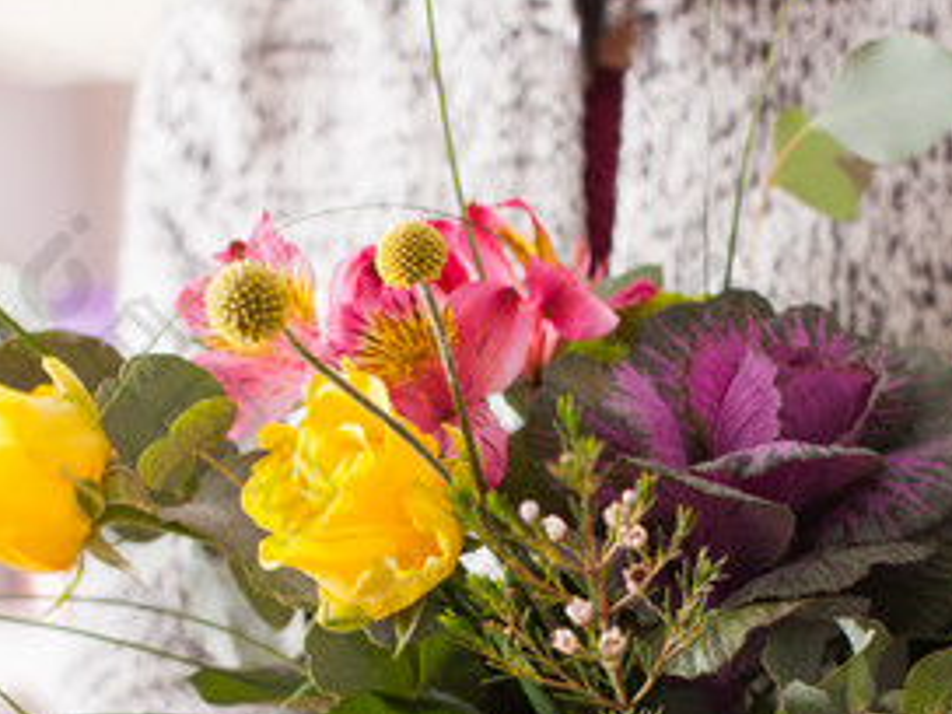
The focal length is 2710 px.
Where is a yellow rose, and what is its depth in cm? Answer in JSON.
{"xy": [351, 509], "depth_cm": 80.8}
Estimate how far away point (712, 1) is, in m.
1.34
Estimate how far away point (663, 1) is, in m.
1.34
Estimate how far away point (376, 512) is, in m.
0.81
